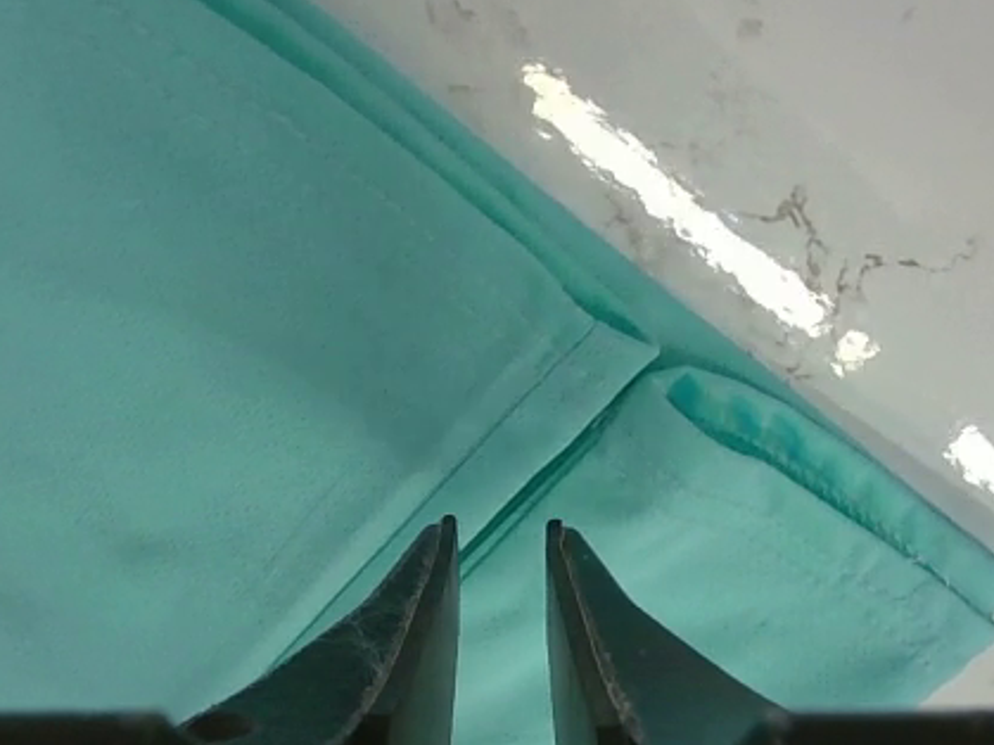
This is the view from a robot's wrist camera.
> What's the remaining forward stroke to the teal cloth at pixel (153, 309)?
approximately 1.3 inches
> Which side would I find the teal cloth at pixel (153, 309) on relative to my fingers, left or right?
left
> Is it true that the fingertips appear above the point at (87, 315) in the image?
no
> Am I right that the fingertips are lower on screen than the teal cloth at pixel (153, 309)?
yes
